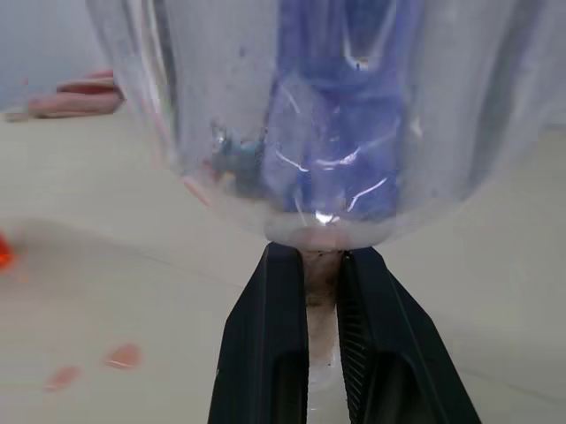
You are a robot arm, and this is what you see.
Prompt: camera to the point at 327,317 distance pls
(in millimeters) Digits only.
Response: 87

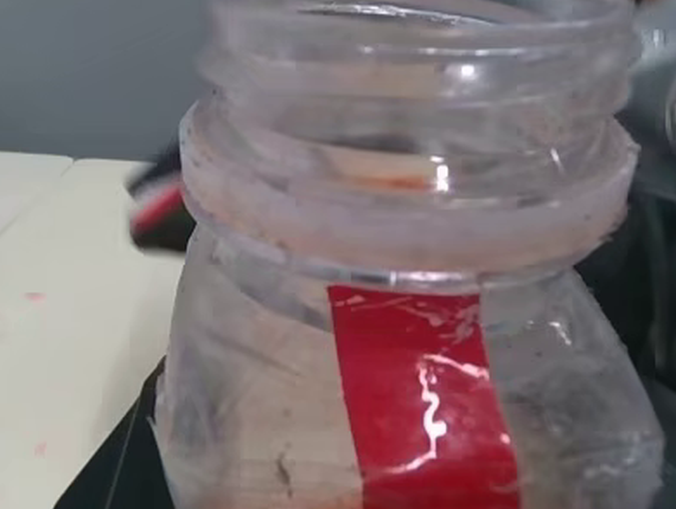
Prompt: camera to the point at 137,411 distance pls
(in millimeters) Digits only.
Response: 72

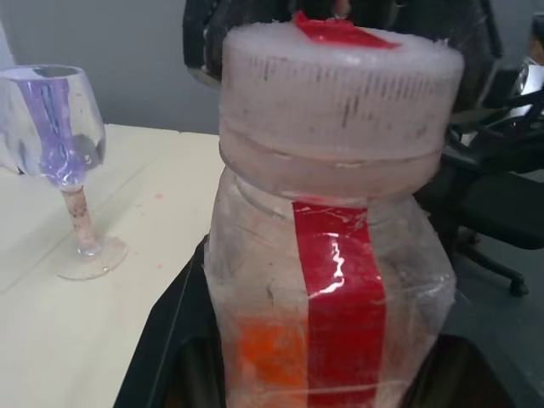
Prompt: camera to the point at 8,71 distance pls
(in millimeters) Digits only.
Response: 240

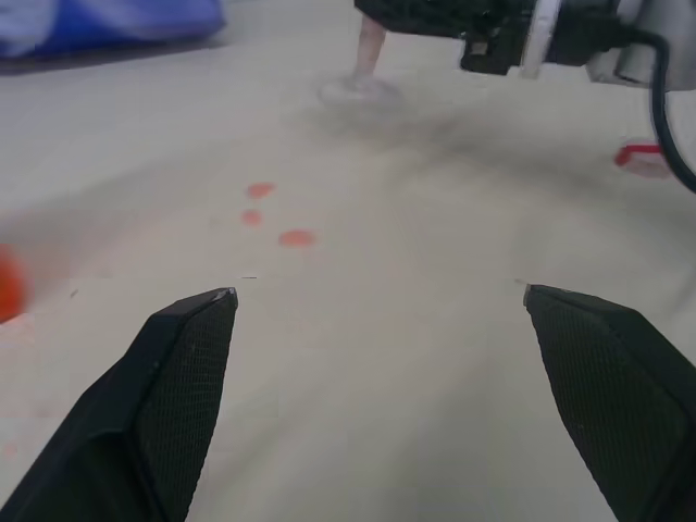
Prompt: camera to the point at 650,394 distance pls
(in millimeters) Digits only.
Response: 63

